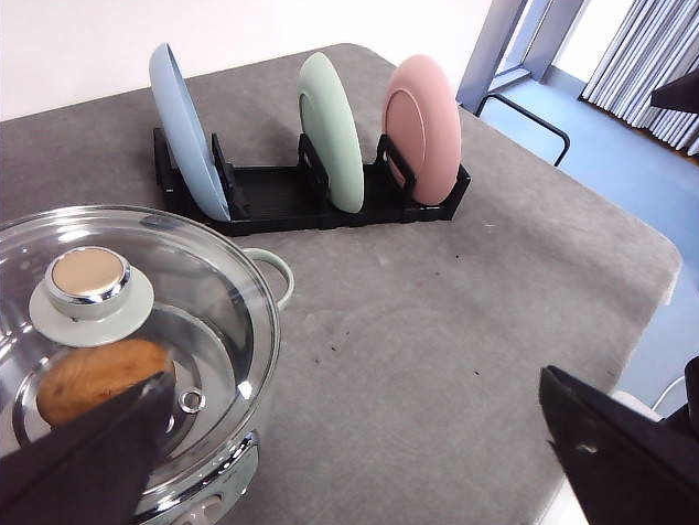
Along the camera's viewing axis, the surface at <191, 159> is 50.8 cm out.
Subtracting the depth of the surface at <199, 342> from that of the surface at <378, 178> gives 30.2 cm.
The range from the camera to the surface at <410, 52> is 138.1 cm.
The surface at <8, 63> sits 65.6 cm from the camera.
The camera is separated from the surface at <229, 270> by 42.2 cm.
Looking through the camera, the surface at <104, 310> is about 31.0 cm away.
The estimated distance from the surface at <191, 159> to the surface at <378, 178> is 33.7 cm.
